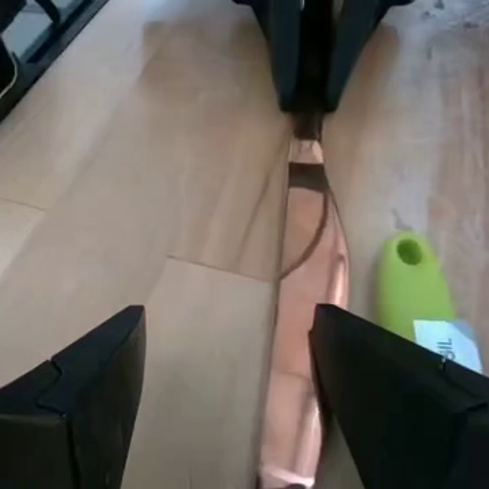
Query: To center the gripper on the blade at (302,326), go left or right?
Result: Right, no doubt.
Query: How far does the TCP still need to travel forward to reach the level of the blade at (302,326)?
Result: About 7 mm.
